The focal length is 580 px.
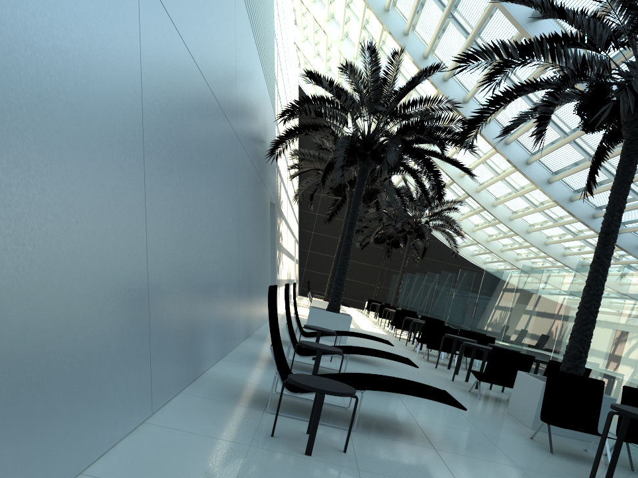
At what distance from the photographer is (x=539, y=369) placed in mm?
11764

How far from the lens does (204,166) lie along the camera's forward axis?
677 centimetres

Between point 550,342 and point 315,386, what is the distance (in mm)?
8835

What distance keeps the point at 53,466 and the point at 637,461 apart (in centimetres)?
683

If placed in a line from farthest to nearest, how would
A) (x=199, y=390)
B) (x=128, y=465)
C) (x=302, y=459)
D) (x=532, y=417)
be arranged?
1. (x=532, y=417)
2. (x=199, y=390)
3. (x=302, y=459)
4. (x=128, y=465)

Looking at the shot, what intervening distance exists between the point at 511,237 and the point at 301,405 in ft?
79.9

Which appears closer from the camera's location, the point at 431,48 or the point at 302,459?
the point at 302,459

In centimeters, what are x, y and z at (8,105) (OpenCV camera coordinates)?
(-128, -54, 253)

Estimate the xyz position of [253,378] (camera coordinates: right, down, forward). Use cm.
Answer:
(-78, 163, 663)

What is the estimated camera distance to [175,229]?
5286mm

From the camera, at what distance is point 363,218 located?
2791cm

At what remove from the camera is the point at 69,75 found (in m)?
3.17

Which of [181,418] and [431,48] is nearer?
[181,418]

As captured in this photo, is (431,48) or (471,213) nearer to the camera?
(431,48)

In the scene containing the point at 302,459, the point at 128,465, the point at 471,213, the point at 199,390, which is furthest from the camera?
the point at 471,213

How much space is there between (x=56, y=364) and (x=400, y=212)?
16.8 metres

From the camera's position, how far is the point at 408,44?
20.1 metres

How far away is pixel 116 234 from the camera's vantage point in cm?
372

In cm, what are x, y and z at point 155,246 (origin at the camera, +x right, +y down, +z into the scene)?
(-129, 6, 462)

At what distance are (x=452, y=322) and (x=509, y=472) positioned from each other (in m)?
14.1

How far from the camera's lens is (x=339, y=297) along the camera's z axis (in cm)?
1364

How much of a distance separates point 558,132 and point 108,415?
16.2 meters

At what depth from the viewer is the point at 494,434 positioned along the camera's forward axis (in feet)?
21.3
